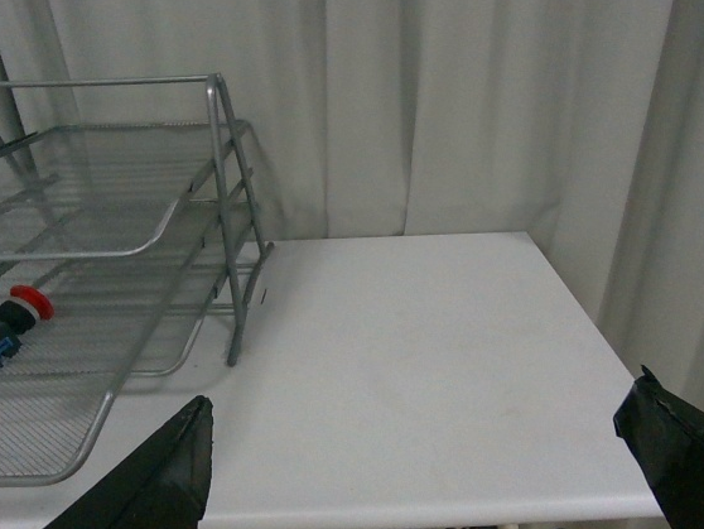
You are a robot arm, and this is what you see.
* **the point at (526, 303) depth (from camera):** 60.3 cm
* **the point at (618, 414) observed depth:** 10.4 cm
* **the point at (223, 188) z-depth:** 51.0 cm
* **real distance the point at (526, 303) to the point at (574, 268):** 17.0 cm
* **the point at (574, 268) depth value:** 72.4 cm
